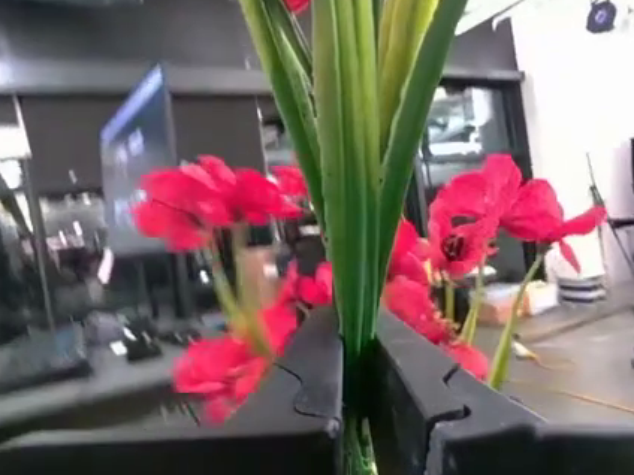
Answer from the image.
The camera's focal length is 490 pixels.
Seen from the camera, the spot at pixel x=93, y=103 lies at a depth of 3.16 m.
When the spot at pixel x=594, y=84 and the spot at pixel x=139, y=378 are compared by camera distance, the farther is the spot at pixel x=594, y=84.
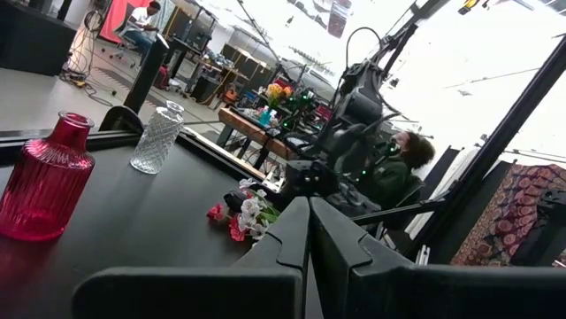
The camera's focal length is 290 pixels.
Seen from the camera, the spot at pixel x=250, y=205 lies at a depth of 0.52 m.
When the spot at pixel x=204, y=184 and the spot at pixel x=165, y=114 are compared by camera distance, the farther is the spot at pixel x=204, y=184.
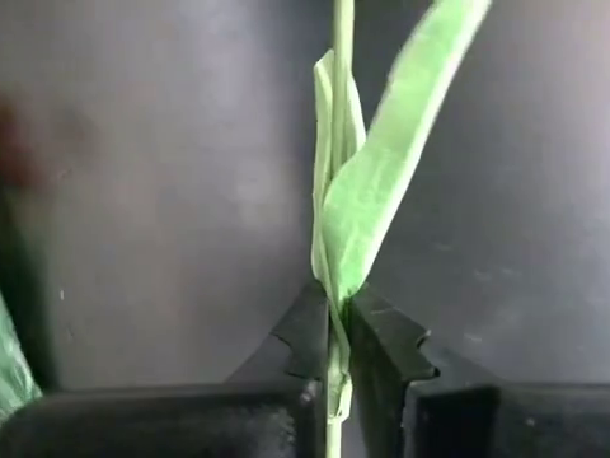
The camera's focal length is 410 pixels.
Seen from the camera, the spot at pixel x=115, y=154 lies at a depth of 0.20 m.
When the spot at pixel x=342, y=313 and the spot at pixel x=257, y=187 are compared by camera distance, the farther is the spot at pixel x=257, y=187.
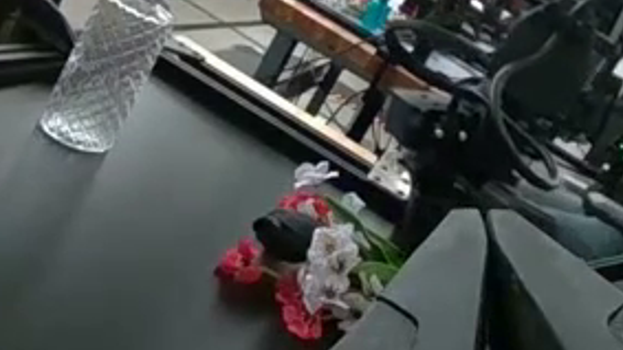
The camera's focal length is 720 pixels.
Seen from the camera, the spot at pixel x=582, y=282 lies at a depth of 0.08 m.
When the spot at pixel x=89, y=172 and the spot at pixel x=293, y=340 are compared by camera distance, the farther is the spot at pixel x=89, y=172.
